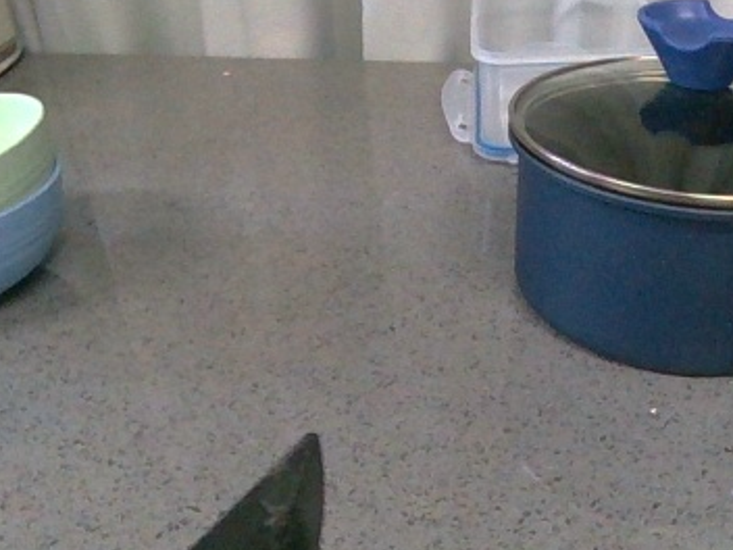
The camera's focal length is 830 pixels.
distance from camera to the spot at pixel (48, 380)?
That's 14.5 inches.
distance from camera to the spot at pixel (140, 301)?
That's 16.4 inches.
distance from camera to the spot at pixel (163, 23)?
That's 30.8 inches.
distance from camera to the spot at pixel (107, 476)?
That's 12.4 inches.
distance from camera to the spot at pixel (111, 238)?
That's 18.7 inches.
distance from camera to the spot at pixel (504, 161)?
That's 21.2 inches.
